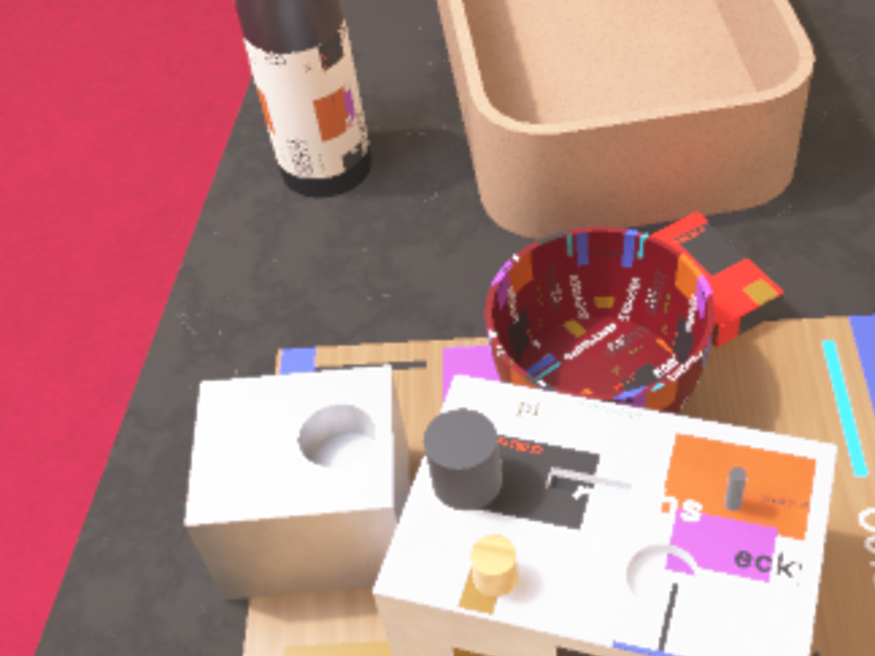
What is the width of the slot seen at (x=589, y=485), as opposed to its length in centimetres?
Roughly 0.9 centimeters.

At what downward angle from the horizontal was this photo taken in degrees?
Roughly 49°.

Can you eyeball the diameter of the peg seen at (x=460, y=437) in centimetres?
Roughly 2.8 centimeters.

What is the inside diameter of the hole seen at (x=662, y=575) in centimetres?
Roughly 2.7 centimeters.

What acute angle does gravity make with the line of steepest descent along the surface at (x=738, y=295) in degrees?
Roughly 89°.

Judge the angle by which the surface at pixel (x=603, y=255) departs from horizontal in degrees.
Roughly 85°.

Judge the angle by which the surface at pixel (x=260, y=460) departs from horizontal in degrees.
Roughly 0°.

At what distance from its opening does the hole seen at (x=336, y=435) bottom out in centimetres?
Roughly 2.1 centimeters.

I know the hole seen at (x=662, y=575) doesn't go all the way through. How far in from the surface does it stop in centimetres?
Roughly 0.6 centimeters.

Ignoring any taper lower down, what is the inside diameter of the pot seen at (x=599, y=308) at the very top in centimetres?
Roughly 9.7 centimeters.

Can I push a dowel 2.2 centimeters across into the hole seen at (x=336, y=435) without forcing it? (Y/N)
Y.

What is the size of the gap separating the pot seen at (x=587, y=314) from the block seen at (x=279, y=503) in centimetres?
Roughly 4.6 centimeters.

